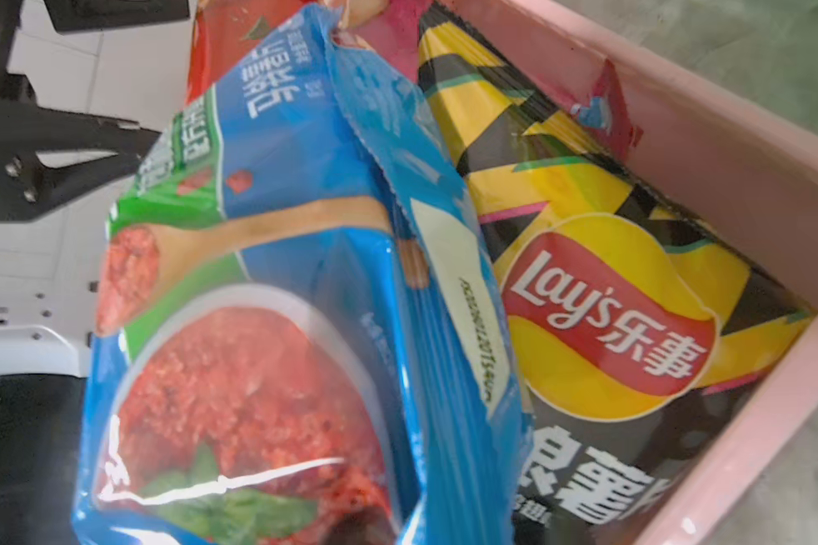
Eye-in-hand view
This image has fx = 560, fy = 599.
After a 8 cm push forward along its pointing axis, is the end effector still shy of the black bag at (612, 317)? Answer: no
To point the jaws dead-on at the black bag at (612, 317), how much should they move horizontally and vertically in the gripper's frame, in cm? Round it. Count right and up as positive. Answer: [+4, +0]
